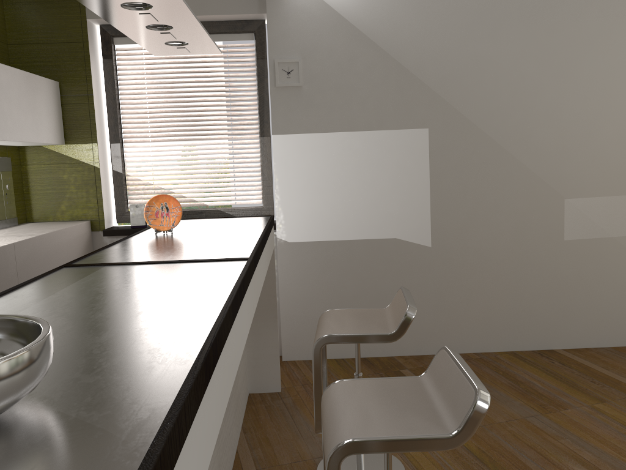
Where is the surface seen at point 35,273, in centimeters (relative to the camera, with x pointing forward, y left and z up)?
(309, 158, -22)

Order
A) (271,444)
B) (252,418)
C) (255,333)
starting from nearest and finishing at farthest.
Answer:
(271,444), (252,418), (255,333)

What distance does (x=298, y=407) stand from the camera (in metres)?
3.25

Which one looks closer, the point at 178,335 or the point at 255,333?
the point at 178,335

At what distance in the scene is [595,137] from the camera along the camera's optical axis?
3829mm

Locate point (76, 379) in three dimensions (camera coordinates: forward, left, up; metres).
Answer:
(0.87, 0.38, -0.23)

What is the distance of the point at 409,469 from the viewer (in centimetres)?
256

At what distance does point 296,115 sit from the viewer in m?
3.76

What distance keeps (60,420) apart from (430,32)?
11.7 ft

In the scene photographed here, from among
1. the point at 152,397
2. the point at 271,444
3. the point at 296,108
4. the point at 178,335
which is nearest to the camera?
the point at 152,397

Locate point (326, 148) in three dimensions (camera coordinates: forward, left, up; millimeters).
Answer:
(3797, -92, 606)

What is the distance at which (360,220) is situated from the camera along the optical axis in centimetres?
387

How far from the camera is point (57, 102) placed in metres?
3.74

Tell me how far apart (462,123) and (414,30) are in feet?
2.34

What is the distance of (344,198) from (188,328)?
2.81 meters

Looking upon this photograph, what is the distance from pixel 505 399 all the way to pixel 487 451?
0.64 meters

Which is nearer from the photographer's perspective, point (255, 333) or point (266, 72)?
point (255, 333)

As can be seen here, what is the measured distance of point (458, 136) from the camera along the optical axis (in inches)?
150

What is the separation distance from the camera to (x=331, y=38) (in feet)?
12.1

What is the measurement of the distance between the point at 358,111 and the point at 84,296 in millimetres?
2713

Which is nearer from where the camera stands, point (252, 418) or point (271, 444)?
point (271, 444)

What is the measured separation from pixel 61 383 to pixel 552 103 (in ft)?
12.4

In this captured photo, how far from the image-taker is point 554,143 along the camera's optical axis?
3.83m
